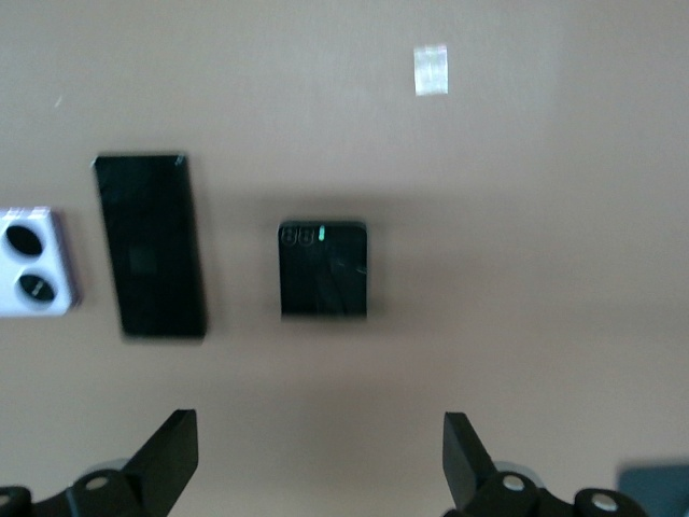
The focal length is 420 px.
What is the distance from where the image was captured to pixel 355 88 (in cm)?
30.7

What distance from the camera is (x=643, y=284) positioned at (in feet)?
1.142

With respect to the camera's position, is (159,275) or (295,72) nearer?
(295,72)

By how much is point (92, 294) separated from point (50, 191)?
3.59 inches

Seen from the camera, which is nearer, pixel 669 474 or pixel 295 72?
pixel 295 72

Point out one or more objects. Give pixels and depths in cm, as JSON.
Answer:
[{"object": "lilac-white phone", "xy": [32, 277], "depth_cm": 34.1}]

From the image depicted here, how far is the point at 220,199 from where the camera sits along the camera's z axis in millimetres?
334

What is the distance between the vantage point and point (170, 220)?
12.99 inches

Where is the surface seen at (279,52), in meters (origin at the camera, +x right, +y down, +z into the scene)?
(-0.050, -0.153, 0.300)

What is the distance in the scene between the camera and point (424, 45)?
29.8 cm

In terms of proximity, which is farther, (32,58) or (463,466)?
(32,58)

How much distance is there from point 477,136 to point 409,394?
23.1 cm

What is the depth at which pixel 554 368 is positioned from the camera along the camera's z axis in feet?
1.221

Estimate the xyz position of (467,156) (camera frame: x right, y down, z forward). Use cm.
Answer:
(9.2, -8.2, 32.0)

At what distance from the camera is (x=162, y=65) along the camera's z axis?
0.998ft

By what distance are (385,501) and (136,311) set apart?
0.302m

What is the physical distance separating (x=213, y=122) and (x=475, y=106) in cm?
19.7

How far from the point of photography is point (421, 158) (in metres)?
0.321
